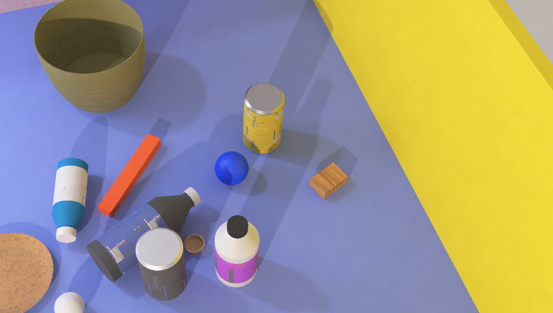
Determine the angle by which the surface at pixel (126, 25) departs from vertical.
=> 6°.
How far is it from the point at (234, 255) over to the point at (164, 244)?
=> 100 millimetres.
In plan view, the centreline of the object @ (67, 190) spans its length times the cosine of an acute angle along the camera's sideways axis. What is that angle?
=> 86°.
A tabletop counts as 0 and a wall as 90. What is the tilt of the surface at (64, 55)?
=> 74°.
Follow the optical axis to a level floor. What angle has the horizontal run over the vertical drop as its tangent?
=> 33°.
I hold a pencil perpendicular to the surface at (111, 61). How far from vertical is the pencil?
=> 0°.
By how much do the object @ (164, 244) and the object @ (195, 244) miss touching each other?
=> 23 millimetres.
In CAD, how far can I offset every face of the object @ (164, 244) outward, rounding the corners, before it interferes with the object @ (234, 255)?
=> 45 millimetres.
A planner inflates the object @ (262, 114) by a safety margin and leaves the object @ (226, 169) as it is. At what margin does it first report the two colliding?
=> 33 millimetres.
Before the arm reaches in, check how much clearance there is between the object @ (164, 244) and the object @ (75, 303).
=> 89 millimetres.
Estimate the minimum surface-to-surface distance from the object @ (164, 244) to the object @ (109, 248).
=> 7 millimetres.
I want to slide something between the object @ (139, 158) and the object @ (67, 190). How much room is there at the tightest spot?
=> 20 millimetres.
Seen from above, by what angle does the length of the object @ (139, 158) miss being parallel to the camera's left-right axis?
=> 66°.
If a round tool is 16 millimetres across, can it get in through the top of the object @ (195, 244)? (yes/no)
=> Yes.
